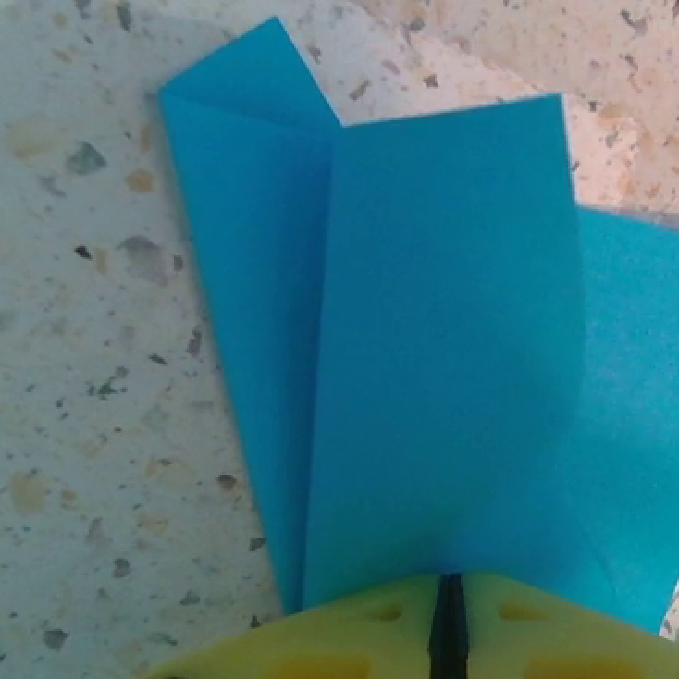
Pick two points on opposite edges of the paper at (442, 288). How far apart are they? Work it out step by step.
True size ≈ 5.6 cm
Endpoints: (361, 586), (491, 108)
Apparent size = √((491 − 361)² + (586 − 108)²) = 495 px
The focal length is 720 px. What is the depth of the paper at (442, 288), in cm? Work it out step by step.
Distance from the camera = focal length × true size ÷ apparent size = 720 × 5.6 ÷ 495 = 8.1 cm
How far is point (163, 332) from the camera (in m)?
0.072
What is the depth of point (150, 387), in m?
0.073
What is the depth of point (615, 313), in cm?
8.9
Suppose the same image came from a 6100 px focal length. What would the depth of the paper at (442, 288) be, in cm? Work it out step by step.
Distance from the camera = focal length × true size ÷ apparent size = 6100 × 5.6 ÷ 495 = 69.0 cm
